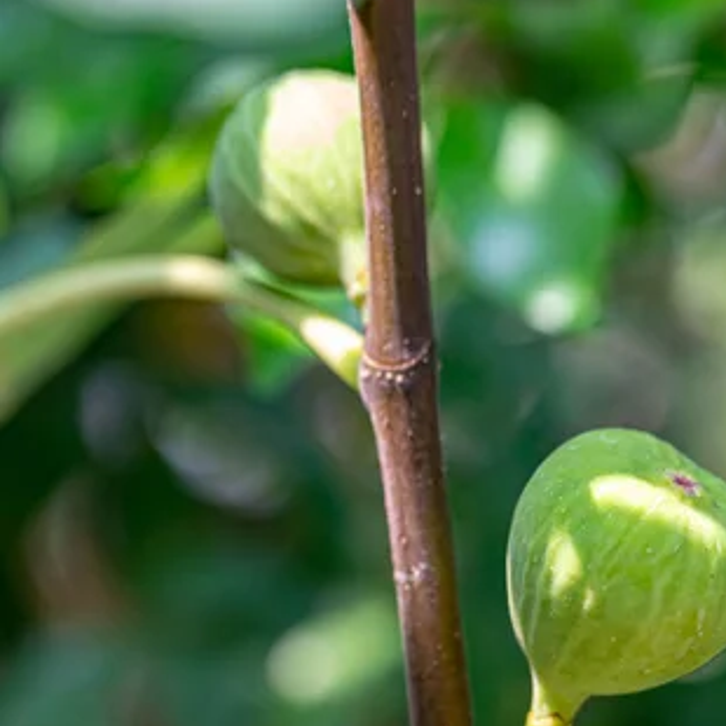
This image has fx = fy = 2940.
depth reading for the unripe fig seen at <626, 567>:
35.4 cm
